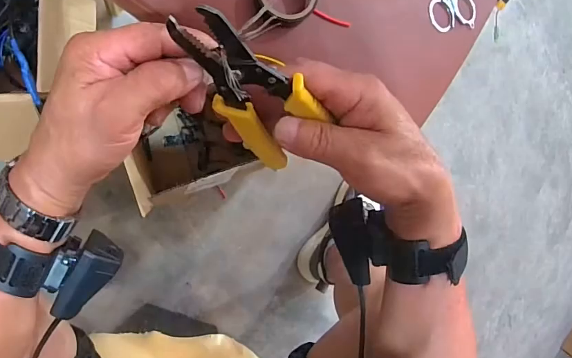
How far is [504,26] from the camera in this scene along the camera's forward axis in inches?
35.50

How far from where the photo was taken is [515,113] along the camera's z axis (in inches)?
36.94

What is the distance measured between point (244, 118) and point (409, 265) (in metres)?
0.159

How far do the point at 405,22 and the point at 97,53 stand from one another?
264mm

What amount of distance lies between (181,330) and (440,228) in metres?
0.624

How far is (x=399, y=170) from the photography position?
0.834 ft

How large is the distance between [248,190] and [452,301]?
0.557 m

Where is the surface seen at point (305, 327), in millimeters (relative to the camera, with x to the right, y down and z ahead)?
(54, 320, 892)

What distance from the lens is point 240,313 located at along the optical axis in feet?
2.805

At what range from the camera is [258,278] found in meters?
0.855

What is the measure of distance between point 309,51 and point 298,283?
62.9 cm

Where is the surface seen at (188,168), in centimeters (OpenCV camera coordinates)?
(-18.0, -1.9, 77.2)

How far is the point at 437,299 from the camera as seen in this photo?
29.7 centimetres

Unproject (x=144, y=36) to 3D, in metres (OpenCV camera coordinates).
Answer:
(-0.074, -0.078, 0.212)

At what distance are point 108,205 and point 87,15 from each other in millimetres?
377

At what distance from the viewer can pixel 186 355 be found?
55.3cm

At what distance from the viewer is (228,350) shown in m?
0.594

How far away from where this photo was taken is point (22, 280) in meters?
0.225
